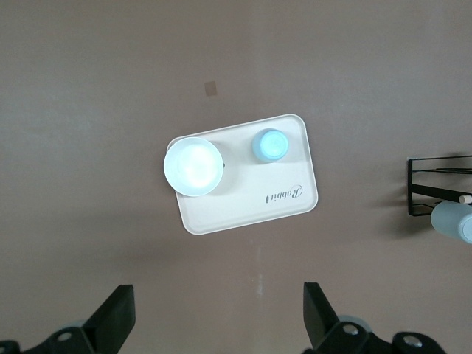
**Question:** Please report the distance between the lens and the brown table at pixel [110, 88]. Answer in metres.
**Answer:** The camera is 0.609 metres from the brown table at pixel [110, 88].

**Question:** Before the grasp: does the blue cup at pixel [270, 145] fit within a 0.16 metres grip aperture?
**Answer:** Yes

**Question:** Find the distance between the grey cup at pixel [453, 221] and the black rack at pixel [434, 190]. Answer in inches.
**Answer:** They're about 2.9 inches apart.

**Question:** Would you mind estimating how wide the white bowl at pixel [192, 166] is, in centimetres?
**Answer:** Looks like 11.9 centimetres.

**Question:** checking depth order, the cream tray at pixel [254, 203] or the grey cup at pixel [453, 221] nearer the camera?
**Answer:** The grey cup is closer to the camera.

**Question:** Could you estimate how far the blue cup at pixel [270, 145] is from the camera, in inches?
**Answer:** Somewhere near 21.1 inches.

